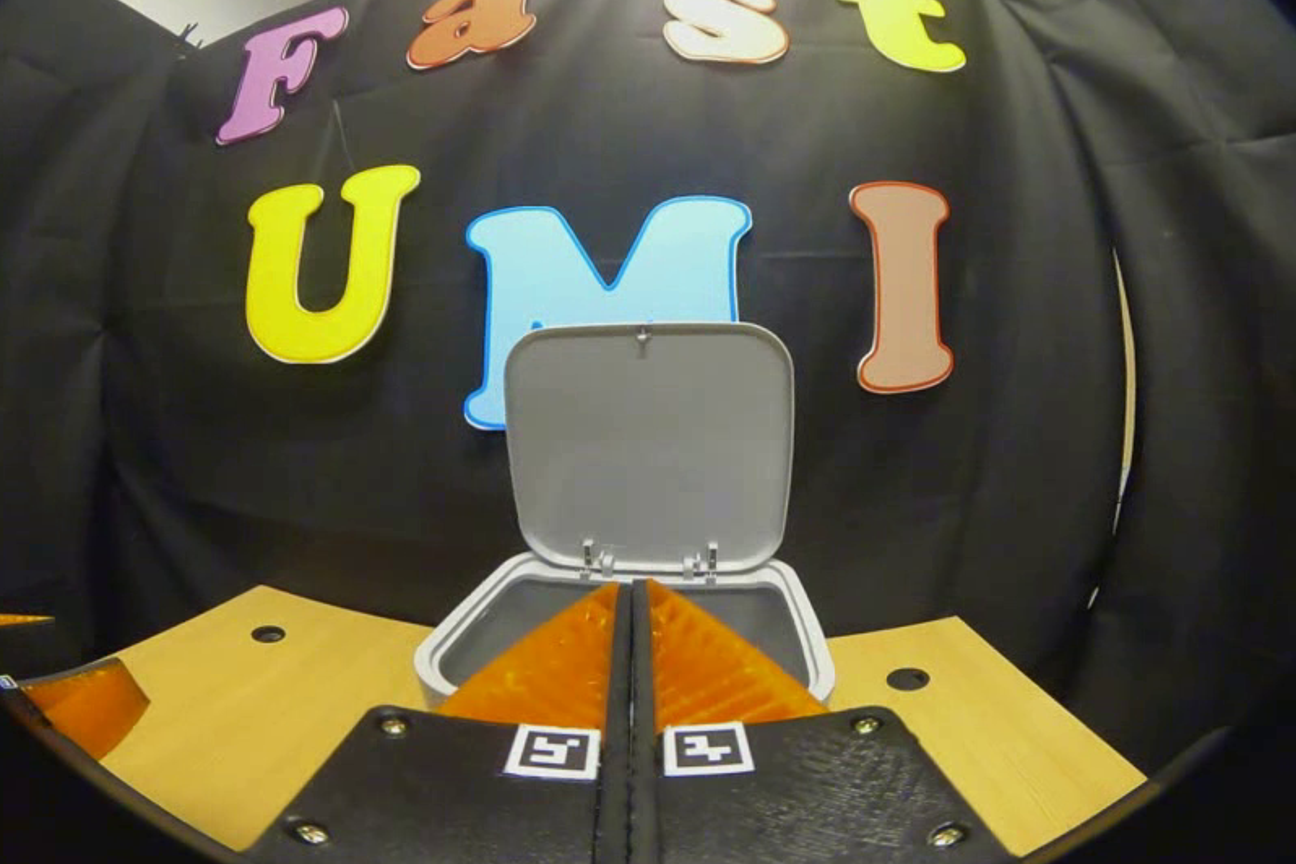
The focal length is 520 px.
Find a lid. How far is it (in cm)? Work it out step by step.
Position in the image: (645, 403)
Edge pixels: (507, 448), (791, 448)
Size in the image = 791 − 507 = 284 px
True size ≈ 19.1 cm
Depth = focal length × true size / size in the image = 520 × 19.1 / 284 = 35.0 cm
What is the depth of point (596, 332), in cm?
32.3
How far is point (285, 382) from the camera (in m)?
0.611
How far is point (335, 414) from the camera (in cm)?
61.1
